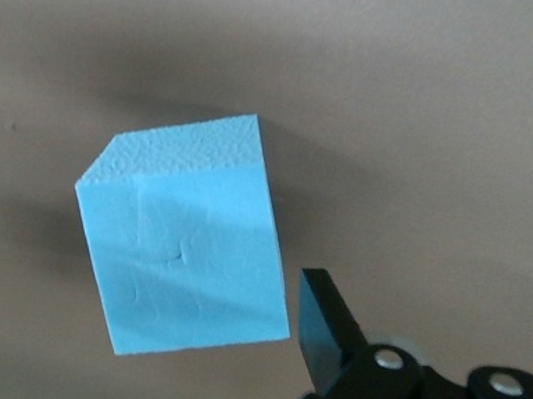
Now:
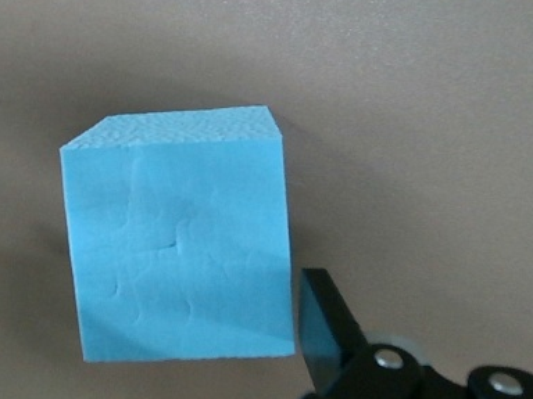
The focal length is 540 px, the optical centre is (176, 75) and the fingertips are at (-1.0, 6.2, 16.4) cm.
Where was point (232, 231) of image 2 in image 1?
[227, 243]
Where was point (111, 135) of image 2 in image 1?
[118, 164]
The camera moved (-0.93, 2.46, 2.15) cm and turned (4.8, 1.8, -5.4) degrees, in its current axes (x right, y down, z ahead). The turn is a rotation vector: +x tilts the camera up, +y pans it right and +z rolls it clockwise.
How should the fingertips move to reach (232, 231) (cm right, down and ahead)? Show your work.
Same point in image 1: (227, 243)
Lens distortion: small
With the camera's turn undone = (227, 243) rotated by (-4.8, -1.8, 5.4) degrees = (193, 297)
Disparity in y = 297 − 231 = 66 px
Pixels from centre = 297 − 75 = 222 px
Depth = (focal length × move down − pixels from centre × move ahead) / disparity = (540 × 2.46 − 222 × 2.15) / 66 = (1328.4 − 477.3) / 66 = 851.1 / 66 = 12.9 cm
Right of the camera = (x − centre x) × depth / focal length = (232 − 176) × 12.9 / 540 = 1.3 cm
Down from the camera = (y − centre y) × depth / focal length = (231 − 75) × 12.9 / 540 = 3.7 cm
From the fingertips = (right, down, depth) − fingertips = (1.3, 3.7, 12.9) − (-1.0, 6.2, 16.4) = (2.3, -2.5, -3.5) cm
Between the fingers? no
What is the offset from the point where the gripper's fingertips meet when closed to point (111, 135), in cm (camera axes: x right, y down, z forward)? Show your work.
Same point in image 1: (118, 164)
Lens distortion: small
With the camera's turn undone = (118, 164) rotated by (-4.8, -1.8, 5.4) degrees = (89, 205)
Disparity in y = 205 − 135 = 70 px
Pixels from centre = 205 − 75 = 130 px
Depth = (focal length × move down − pixels from centre × move ahead) / disparity = (540 × 2.46 − 130 × 2.15) / 70 = (1328.4 − 279.5) / 70 = 1048.9 / 70 = 15.0 cm
Right of the camera = (x − centre x) × depth / focal length = (111 − 176) × 15.0 / 540 = -1.8 cm
Down from the camera = (y − centre y) × depth / focal length = (135 − 75) × 15.0 / 540 = 1.7 cm
From the fingertips = (right, down, depth) − fingertips = (-1.8, 1.7, 15.0) − (-1.0, 6.2, 16.4) = (-0.8, -4.5, -1.4) cm
Between the fingers? no
